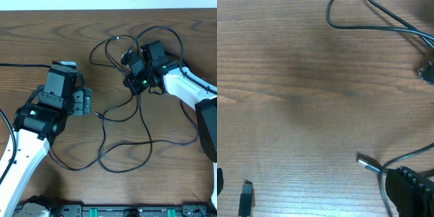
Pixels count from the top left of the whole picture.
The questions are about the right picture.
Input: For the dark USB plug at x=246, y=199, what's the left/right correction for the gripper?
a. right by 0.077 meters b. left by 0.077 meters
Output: b. left by 0.077 meters
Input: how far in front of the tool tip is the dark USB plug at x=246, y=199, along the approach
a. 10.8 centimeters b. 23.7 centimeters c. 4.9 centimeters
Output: a. 10.8 centimeters
